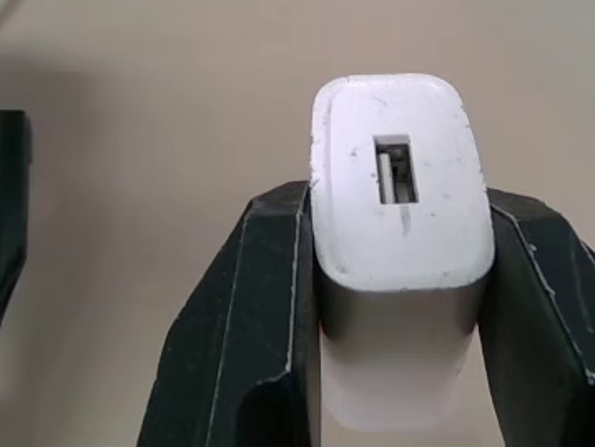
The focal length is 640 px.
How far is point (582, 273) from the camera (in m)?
0.068
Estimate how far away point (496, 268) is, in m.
0.078
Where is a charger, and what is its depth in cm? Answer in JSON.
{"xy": [399, 221], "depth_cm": 7.8}
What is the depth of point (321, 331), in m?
0.084
